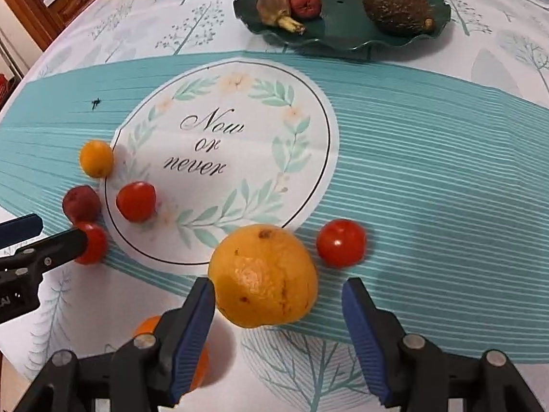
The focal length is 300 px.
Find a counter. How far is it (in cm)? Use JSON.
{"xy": [471, 173], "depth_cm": 17.5}
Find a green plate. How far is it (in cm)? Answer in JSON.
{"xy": [345, 14], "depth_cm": 25.7}
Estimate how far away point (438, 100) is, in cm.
20.4
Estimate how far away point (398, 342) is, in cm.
7.5
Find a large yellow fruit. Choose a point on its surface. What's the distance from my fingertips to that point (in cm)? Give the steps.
Where the fingertips would meet: pixel (280, 288), depth ~ 12.9 cm
Large yellow fruit: pixel (263, 275), depth ~ 12.2 cm
Forward = object depth - fingertip depth = 12.2 - 12.9 = -0.7 cm
Right of the fingertips ~ -0.7 cm
Down from the fingertips ~ -0.8 cm
Distance = sqrt(forward**2 + right**2 + down**2) = sqrt((-0.7)**2 + (-0.7)**2 + (-0.8)**2) = 1.3 cm
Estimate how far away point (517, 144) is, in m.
0.176
